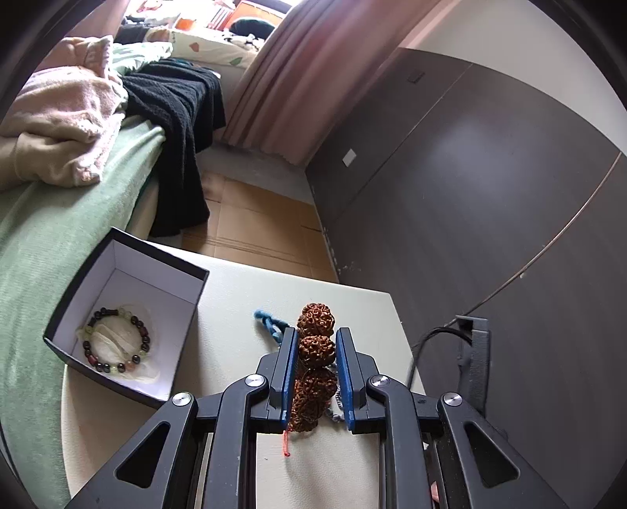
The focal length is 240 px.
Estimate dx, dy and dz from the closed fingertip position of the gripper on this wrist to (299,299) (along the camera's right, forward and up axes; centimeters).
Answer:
(-1.9, 17.0, 0.0)

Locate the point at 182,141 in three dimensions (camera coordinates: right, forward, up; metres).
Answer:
(-0.329, 0.469, 0.322)

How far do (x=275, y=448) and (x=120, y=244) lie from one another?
0.23 meters

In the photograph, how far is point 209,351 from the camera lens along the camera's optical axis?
0.20 metres

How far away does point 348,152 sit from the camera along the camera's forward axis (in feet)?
4.02

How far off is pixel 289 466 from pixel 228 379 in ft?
0.33

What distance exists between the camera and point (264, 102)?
43.68 inches

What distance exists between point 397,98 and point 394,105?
5.5 cm

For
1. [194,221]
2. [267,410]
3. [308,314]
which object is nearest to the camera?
[267,410]

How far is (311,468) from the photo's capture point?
6.79 inches

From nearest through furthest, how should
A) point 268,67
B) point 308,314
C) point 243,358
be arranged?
point 308,314 → point 243,358 → point 268,67

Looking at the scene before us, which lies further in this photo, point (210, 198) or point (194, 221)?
point (210, 198)

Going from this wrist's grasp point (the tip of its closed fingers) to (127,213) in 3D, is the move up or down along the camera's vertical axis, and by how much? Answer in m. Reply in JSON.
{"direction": "up", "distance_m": 0.129}

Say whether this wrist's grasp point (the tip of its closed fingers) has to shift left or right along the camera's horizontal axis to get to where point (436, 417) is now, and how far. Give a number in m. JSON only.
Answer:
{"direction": "right", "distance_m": 0.040}

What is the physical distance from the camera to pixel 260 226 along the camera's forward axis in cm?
103.9

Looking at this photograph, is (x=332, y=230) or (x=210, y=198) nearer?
(x=210, y=198)

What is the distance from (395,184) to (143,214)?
2.906ft

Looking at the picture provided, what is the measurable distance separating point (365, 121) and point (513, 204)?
961mm

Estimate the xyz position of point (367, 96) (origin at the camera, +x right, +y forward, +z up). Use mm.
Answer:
(315, 1154, 1065)

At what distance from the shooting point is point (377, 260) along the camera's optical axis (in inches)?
36.20

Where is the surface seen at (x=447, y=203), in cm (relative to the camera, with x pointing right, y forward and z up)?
(43.4, 68.8, 22.4)

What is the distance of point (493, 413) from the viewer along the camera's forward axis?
0.42m

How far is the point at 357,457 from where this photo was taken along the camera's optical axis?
7.87 inches

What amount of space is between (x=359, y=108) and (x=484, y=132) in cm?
87.4

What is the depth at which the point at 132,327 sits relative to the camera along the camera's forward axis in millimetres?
162

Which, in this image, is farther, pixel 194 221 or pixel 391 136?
pixel 391 136

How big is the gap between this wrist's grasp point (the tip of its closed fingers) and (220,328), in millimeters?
132
